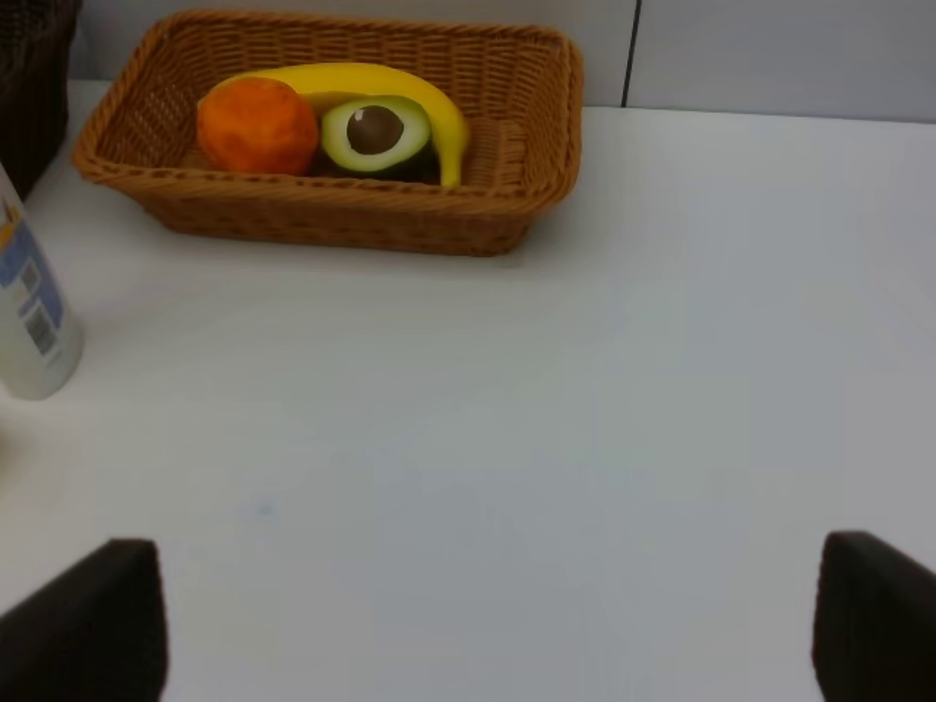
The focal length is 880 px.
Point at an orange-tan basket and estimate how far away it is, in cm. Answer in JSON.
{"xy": [338, 212], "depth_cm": 52.3}
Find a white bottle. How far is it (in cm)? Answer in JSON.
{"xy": [29, 306], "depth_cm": 45.0}
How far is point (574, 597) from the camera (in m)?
0.403
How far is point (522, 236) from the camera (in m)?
0.547
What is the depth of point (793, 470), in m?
0.451
